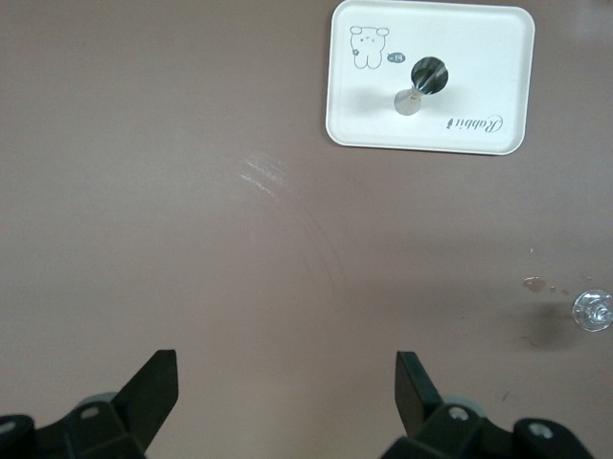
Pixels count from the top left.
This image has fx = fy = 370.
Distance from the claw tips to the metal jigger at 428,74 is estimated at 0.425 m.
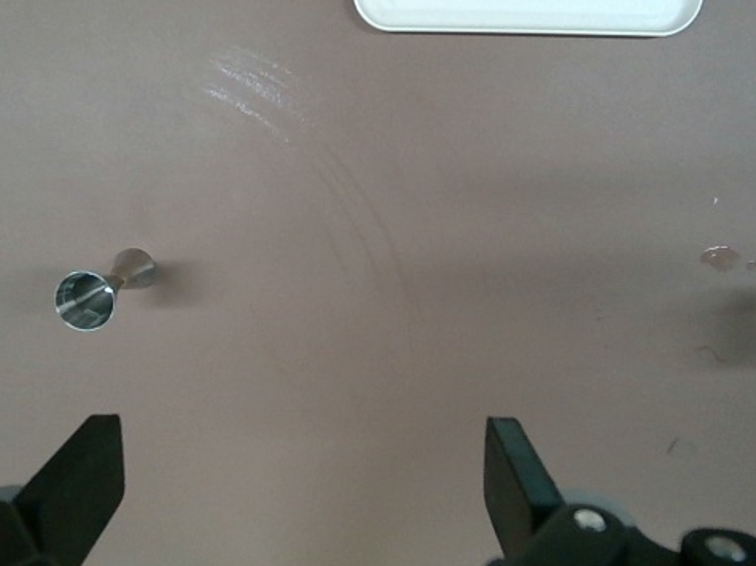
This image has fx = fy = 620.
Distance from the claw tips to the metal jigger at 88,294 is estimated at 0.367 m.
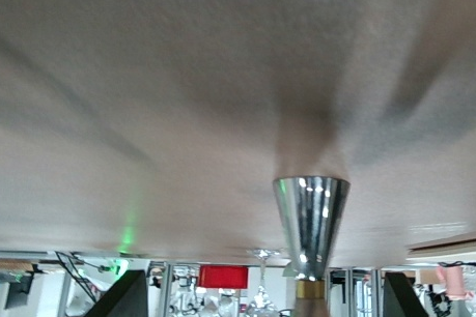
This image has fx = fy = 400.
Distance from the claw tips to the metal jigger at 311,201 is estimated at 0.049 m.
